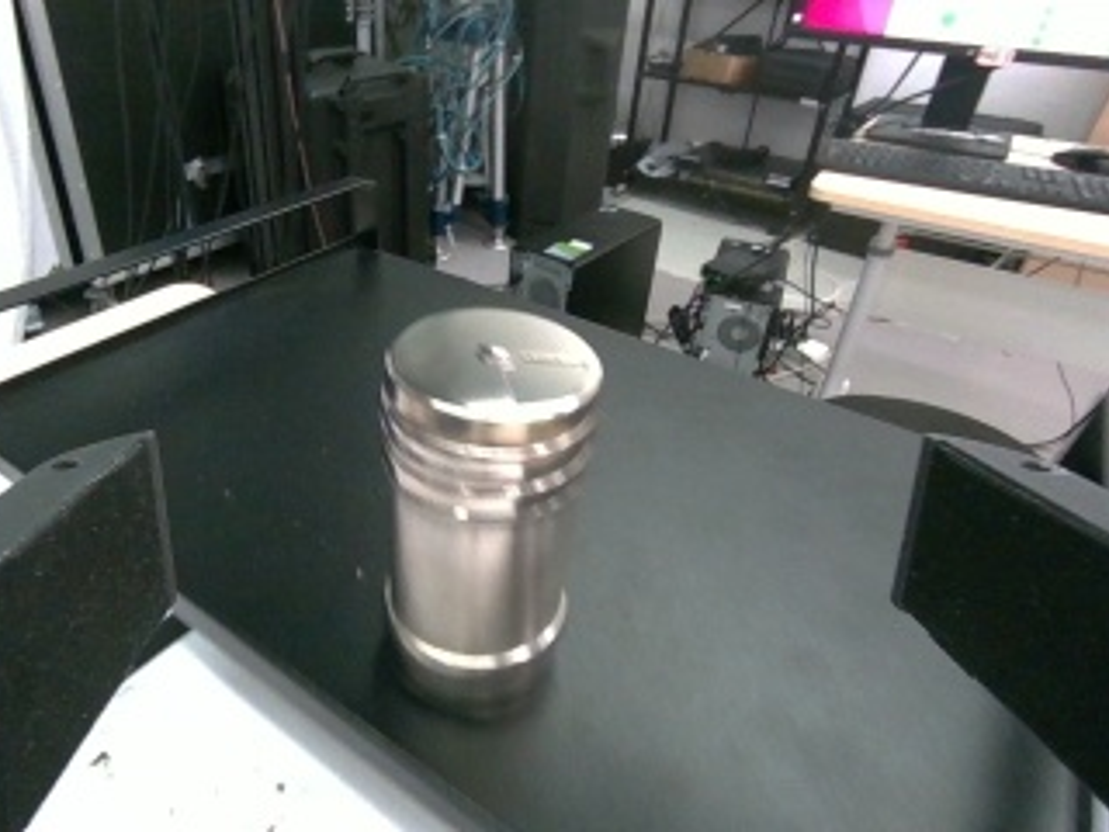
Is the metal cylinder's width under 2 cm? Return JSON. -> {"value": false}
What is the maximum extent of the metal cylinder (cm)? Round it. Return JSON. -> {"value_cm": 9}
Please report the distance between the lens and the metal cylinder. Answer in cm. Round it. Return JSON. -> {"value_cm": 14}
